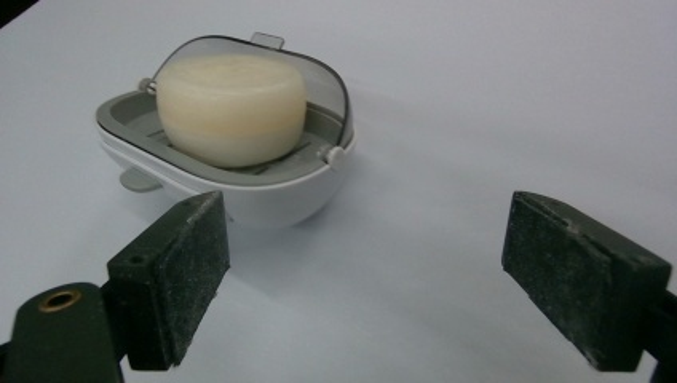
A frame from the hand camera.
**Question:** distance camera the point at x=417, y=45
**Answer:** 23.6 cm

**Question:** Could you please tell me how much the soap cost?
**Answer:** Sorry, the photo can't tell me its price.

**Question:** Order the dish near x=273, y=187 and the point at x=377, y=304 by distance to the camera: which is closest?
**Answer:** the dish near x=273, y=187

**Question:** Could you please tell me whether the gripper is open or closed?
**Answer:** The gripper is open.

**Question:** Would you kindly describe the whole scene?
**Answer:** A cream-coloured bar of soap sits in a white and grey soap dish with a clear, smoky-tinted cover raised behind it. The dish rests on a plain pale surface. Two dark gripper fingers reach in from the lower left and right of the view.

